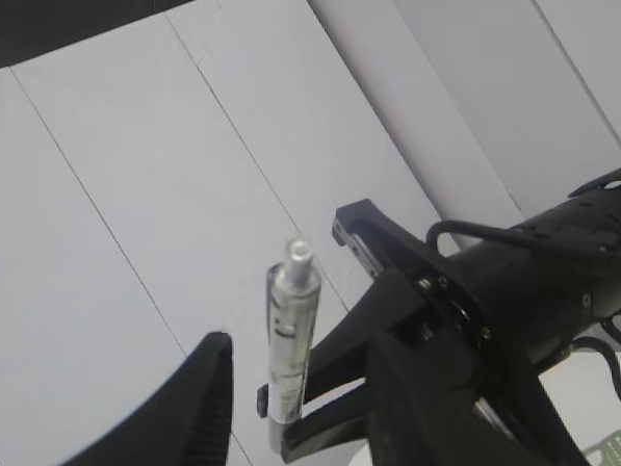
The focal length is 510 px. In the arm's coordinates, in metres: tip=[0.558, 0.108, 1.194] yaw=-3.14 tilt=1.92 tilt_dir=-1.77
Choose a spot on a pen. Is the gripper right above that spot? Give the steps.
Pen: pixel (290, 337)
Spot straight below the gripper: (298, 367)
Gap right in the picture ≈ 0.002 m
Gap up in the picture ≈ 0.001 m
Picture right, in the arm's axes = (cos(yaw), sin(yaw)) = (cos(-3.14), sin(-3.14)) = (-1.000, -0.002)
Picture up, in the arm's axes = (-sin(yaw), cos(yaw)) = (0.002, -1.000)
Move = gap right × picture right + gap up × picture up = 0.002 × (-1.000, -0.002) + 0.001 × (0.002, -1.000) = (-0.002, -0.001) m
Goal = tip + move = (0.558, 0.108) + (-0.002, -0.001) = (0.556, 0.107) m
Distance to move = √((-0.002)² + (-0.001)²) = 0.002 m
Lined up (within 0.02 m)? 0.002 < 0.02, so yes
